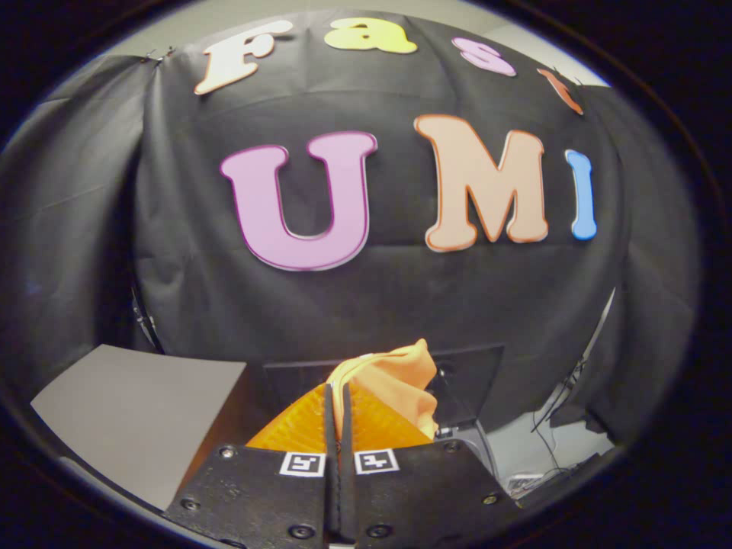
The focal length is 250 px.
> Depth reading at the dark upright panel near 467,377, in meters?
around 0.333 metres
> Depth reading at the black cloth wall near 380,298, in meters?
around 0.532 metres
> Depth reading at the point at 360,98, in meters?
around 0.409 metres
